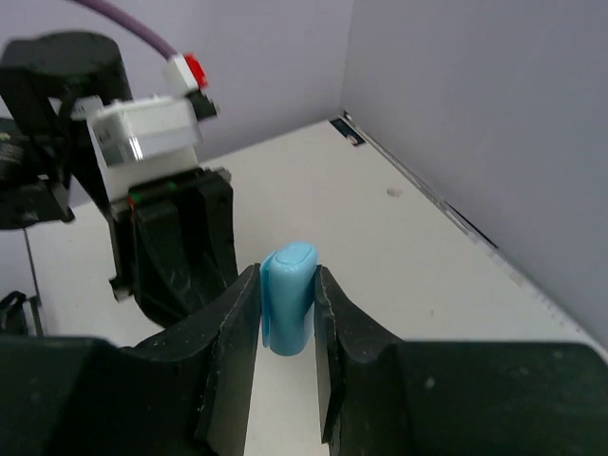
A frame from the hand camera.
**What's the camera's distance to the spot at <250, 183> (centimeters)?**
75.6 cm

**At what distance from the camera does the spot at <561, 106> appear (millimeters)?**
509 mm

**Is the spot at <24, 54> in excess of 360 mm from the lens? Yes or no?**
no

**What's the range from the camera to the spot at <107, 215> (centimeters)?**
24.3 cm

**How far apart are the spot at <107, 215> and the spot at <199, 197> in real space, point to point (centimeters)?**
6.7 cm

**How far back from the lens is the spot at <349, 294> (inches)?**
24.1 in

